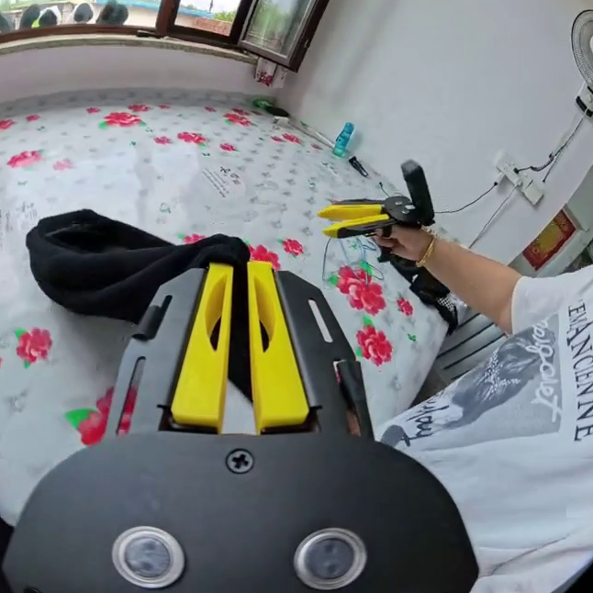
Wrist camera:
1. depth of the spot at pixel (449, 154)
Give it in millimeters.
1203 millimeters
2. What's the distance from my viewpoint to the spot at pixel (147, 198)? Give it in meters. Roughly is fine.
0.63 meters
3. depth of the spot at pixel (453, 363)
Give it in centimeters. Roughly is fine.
153 centimeters
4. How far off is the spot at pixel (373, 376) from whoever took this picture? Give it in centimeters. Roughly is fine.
64 centimeters
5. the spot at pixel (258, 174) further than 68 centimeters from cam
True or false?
true
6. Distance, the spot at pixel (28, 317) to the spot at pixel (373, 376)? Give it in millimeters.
786 millimeters
